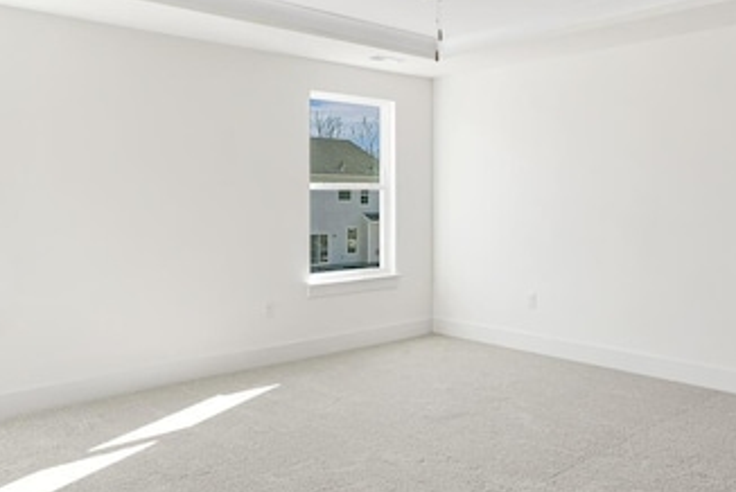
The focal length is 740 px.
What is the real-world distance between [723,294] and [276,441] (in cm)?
293

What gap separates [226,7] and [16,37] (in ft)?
3.85

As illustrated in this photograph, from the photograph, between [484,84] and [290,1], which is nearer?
[290,1]

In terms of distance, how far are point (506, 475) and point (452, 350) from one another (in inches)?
98.5

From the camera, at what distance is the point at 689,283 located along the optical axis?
480 cm

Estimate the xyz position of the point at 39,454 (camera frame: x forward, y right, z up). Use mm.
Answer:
(3644, -1548, -976)

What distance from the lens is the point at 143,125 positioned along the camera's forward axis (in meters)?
4.69

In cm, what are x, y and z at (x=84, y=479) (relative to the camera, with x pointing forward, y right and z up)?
(333, -122, -100)

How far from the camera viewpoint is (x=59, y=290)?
14.5 feet

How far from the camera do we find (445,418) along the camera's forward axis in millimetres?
4137

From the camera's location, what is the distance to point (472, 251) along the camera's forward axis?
6223 mm

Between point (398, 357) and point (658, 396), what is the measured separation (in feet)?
6.21

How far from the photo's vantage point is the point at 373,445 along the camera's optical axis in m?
3.73

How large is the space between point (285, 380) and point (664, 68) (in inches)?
129

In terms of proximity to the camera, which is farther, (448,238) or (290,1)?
(448,238)

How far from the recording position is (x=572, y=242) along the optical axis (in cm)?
545

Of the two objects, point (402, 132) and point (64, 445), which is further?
point (402, 132)

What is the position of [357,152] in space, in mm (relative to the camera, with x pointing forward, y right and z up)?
(6167, -79, 799)

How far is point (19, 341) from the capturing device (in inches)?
169

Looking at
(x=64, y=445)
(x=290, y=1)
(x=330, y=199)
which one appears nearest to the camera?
(x=64, y=445)

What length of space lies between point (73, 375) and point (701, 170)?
162 inches

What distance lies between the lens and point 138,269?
475 cm

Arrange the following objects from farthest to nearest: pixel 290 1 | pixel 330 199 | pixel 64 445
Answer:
1. pixel 330 199
2. pixel 290 1
3. pixel 64 445
